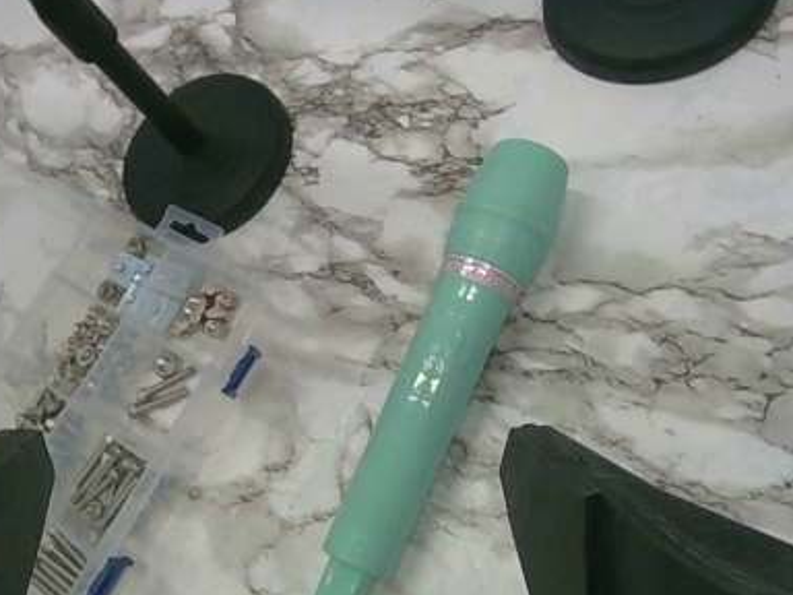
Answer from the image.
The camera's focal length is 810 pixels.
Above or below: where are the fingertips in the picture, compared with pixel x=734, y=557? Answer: Above.
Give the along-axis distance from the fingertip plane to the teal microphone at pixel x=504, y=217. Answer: Roughly 18.3 cm.
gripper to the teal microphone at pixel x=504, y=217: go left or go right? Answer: Right.
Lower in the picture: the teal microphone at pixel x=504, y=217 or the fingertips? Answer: The fingertips.
